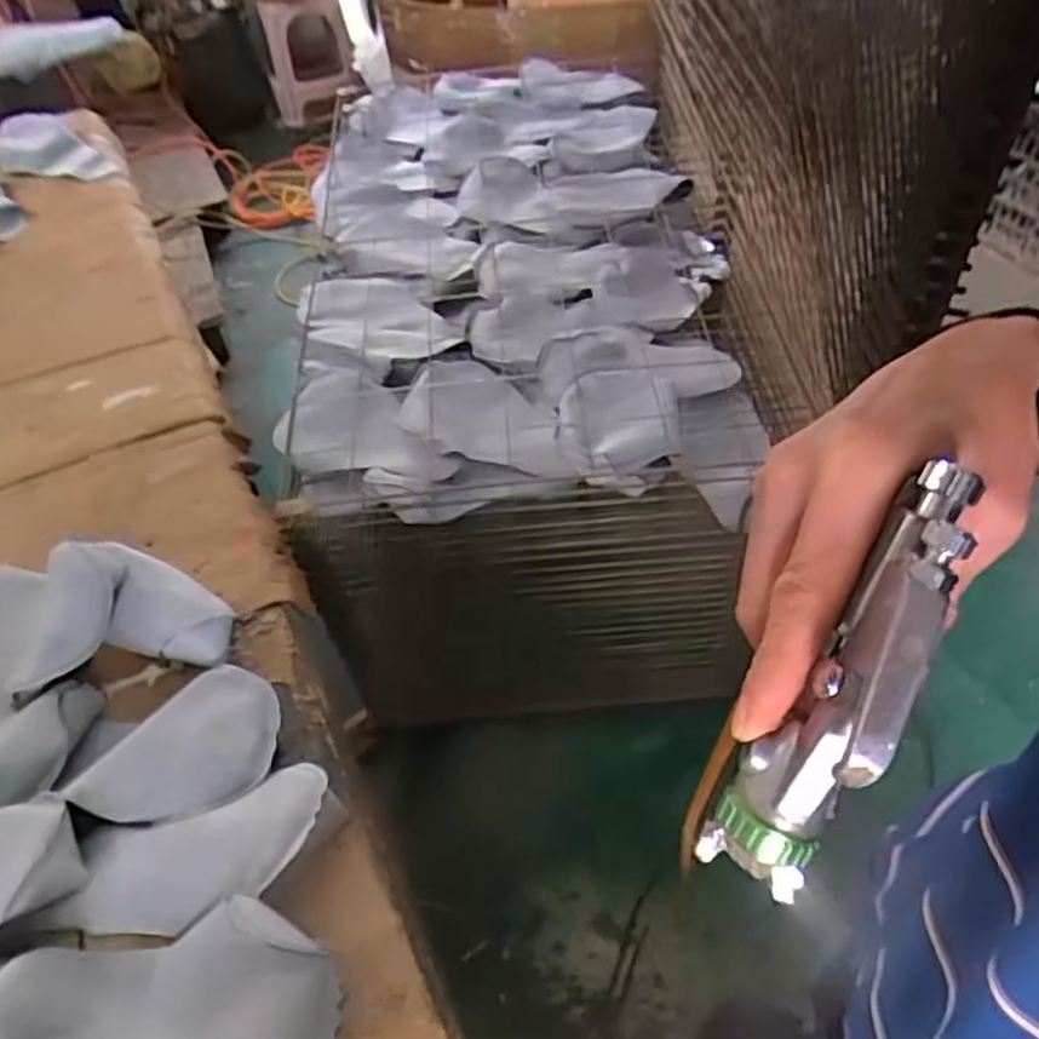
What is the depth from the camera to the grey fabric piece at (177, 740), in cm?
74.8
